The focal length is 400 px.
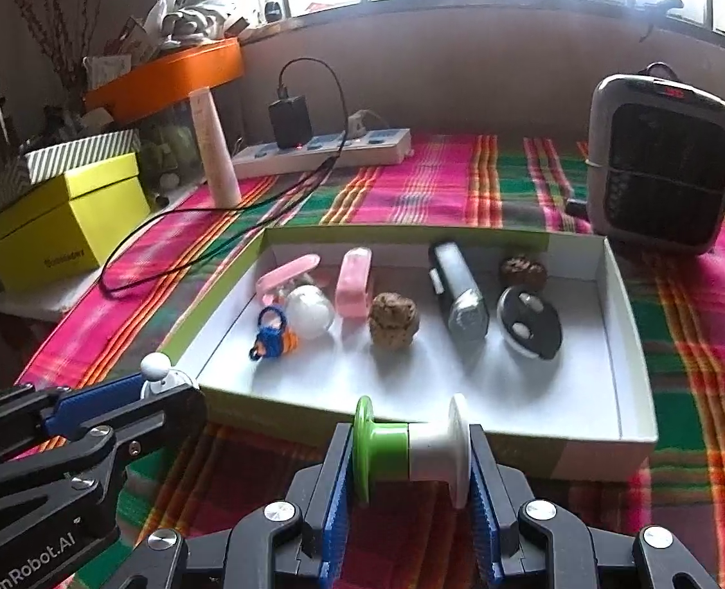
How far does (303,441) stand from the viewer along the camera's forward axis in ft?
0.576

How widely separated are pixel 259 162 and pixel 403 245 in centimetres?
32.7

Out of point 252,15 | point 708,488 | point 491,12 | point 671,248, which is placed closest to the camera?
point 708,488

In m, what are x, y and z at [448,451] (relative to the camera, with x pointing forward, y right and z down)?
(0.092, 0.021, 0.039)

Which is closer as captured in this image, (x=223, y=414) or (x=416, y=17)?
(x=223, y=414)

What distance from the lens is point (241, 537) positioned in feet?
0.219

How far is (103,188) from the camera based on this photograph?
420 millimetres

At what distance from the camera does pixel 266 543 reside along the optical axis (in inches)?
2.59

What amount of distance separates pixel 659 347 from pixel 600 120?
16.2 centimetres

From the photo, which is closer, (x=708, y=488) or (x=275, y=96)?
(x=708, y=488)

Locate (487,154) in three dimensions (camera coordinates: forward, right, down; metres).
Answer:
(0.446, 0.148, -0.174)

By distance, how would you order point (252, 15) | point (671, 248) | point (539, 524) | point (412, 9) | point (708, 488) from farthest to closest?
point (252, 15)
point (412, 9)
point (671, 248)
point (708, 488)
point (539, 524)

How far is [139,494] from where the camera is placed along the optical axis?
171 millimetres

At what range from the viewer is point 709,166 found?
18.5 cm

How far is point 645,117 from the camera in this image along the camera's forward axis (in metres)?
0.197

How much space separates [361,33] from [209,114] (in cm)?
31.7

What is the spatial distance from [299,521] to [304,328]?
0.521 feet

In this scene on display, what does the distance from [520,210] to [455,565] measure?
0.278 metres

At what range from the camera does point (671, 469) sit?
4.92 inches

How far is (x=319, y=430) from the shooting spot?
16.3 cm

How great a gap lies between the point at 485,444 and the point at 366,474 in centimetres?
3.3

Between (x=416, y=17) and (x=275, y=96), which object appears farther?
(x=275, y=96)

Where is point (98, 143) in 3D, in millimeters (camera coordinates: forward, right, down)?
(417, -357, -210)
